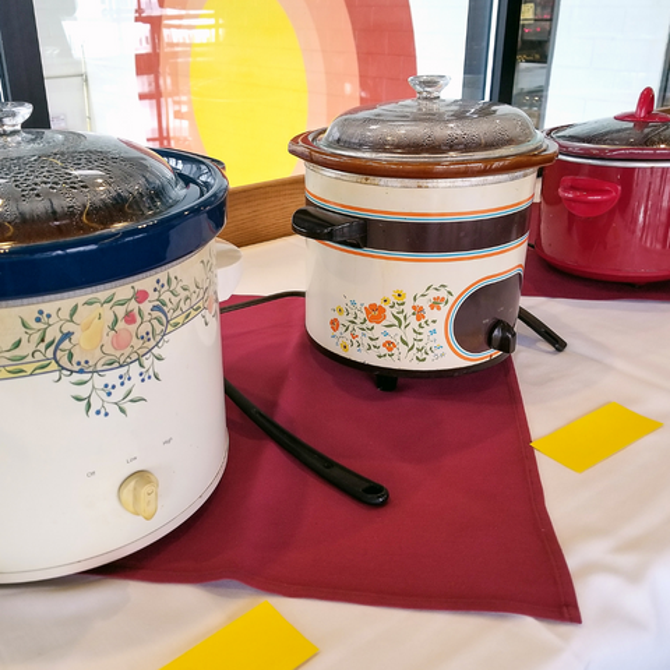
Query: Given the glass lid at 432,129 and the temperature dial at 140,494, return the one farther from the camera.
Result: the glass lid
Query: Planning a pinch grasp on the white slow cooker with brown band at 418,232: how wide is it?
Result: 0.297m
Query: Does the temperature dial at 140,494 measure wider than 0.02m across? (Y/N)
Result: Y
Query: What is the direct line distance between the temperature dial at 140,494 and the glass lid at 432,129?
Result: 0.454m
